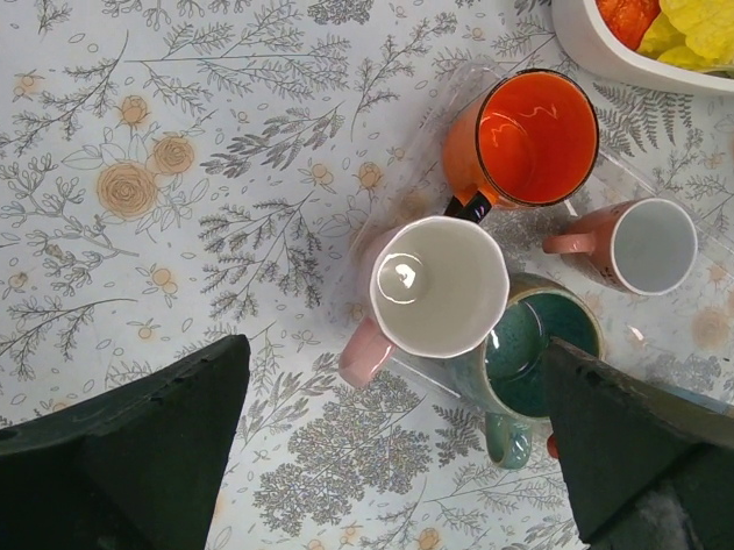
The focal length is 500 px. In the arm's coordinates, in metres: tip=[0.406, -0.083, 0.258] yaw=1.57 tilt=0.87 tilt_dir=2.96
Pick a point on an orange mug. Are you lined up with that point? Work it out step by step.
Orange mug: pixel (521, 142)
Spot straight below the gripper: (329, 302)
Error right in the image ≈ 0.152 m
Error up in the image ≈ 0.129 m
Image right, in the arm's axes = (cos(yaw), sin(yaw)) = (cos(1.57), sin(1.57)) = (0.001, 1.000)
Image up, in the arm's axes = (-sin(yaw), cos(yaw)) = (-1.000, 0.001)
Move = error right · image right + error up · image up = 0.152 · (0.001, 1.000) + 0.129 · (-1.000, 0.001) = (-0.129, 0.152) m
Target = tip + move = (0.406, -0.083) + (-0.129, 0.152) = (0.277, 0.069) m
Distance to move = √((-0.129)² + 0.152²) = 0.199 m
Lined up (within 0.02 m)? 0.199 ≥ 0.02, so no
